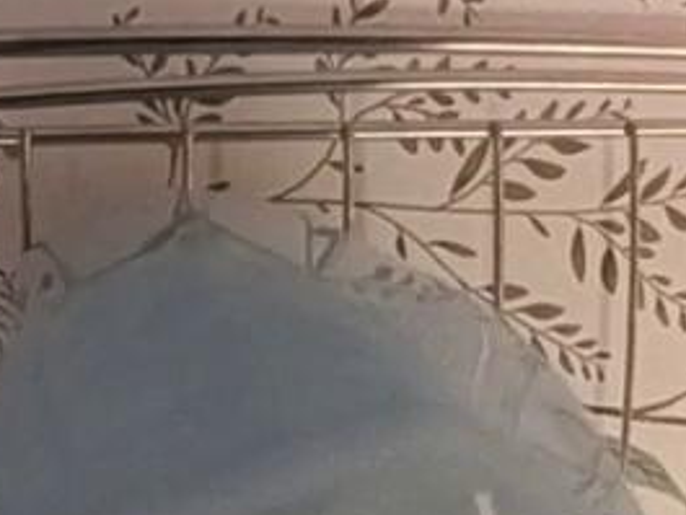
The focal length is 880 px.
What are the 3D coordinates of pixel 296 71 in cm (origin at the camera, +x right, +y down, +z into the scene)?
(-1.0, -4.0, 18.5)

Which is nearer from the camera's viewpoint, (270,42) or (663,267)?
(270,42)

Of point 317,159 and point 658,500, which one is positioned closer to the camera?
point 317,159

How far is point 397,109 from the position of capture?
0.190m

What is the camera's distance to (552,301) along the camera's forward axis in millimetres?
201

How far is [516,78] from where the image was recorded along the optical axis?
19.4cm

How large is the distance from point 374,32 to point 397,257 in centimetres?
4.9

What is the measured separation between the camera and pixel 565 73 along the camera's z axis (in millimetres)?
196

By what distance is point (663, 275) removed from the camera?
20.5 cm

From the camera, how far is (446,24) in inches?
7.47

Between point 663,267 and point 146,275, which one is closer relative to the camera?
point 146,275

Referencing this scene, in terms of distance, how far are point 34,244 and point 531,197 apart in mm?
110

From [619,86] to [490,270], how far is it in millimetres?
53

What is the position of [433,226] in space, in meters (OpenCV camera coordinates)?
(0.020, -0.007, 0.194)

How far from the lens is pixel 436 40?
0.190 metres

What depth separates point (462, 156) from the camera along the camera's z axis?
7.62 inches

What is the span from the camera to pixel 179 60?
0.594 feet

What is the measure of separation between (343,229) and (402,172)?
18 millimetres

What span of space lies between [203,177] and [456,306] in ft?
0.207

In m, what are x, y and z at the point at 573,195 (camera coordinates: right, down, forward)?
(0.053, -0.013, 0.199)
